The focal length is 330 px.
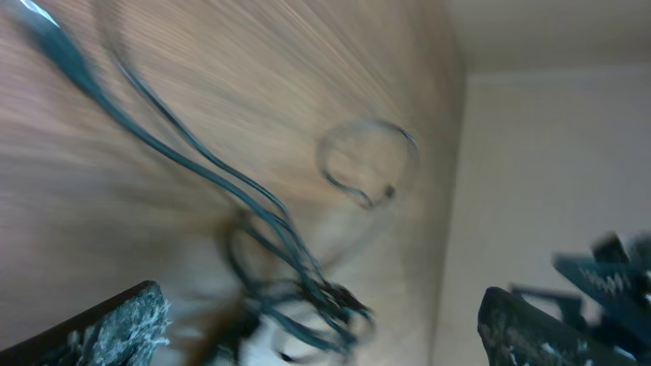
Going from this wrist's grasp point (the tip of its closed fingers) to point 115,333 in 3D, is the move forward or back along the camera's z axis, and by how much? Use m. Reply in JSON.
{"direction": "back", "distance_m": 0.022}

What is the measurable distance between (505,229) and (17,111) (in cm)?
87.3

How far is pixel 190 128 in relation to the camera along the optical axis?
0.186 m

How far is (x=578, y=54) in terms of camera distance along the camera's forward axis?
702 millimetres

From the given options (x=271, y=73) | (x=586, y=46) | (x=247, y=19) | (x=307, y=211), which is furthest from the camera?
(x=586, y=46)

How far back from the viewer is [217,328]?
217 millimetres

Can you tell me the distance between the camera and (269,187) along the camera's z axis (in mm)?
247

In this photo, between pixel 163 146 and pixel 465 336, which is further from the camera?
pixel 465 336

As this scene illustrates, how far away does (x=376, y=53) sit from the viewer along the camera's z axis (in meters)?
0.381

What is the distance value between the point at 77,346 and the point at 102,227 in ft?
0.346

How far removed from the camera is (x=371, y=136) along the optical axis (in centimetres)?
39.0

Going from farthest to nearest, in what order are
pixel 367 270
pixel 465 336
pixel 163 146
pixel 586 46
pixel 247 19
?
pixel 465 336 > pixel 586 46 > pixel 367 270 > pixel 247 19 > pixel 163 146

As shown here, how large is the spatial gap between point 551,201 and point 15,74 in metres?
0.895

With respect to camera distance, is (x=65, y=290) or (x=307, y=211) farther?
(x=307, y=211)

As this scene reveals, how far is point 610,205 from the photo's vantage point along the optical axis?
69.7 cm

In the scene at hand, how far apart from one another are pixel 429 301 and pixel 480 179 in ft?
1.083

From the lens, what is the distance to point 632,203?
681 mm

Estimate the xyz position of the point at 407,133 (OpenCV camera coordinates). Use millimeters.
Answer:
(121, -75, 494)

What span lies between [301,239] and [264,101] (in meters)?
0.123

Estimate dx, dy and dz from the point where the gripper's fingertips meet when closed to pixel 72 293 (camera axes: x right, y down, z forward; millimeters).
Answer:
(-111, 15, 49)

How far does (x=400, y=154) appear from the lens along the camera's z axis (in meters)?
0.477

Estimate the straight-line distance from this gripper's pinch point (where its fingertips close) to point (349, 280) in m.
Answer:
0.295

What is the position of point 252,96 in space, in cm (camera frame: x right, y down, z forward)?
(-5.0, -6.0, 22.4)

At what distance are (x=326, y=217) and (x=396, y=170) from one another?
0.189 metres

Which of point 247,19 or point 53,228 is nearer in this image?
point 53,228

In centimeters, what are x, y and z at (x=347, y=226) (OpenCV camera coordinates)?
(2.3, 4.6, 35.9)

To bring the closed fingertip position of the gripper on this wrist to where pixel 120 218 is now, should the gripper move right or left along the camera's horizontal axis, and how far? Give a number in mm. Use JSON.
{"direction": "left", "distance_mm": 98}
